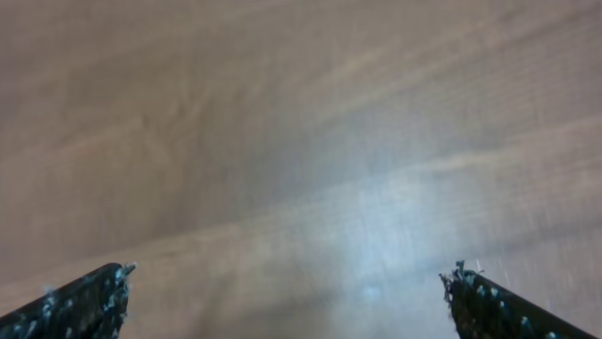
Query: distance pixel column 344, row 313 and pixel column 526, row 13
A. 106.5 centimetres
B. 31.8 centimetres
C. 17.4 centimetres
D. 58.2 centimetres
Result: B.
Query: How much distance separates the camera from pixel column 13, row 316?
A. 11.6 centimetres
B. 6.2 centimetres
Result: B.
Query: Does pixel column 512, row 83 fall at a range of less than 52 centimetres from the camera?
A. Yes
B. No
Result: A.
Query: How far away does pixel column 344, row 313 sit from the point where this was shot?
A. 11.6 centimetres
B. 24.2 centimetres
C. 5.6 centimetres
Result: B.
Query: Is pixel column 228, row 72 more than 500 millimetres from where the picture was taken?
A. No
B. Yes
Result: A.
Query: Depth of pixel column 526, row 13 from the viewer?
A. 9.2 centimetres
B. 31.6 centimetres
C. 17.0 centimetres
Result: B.
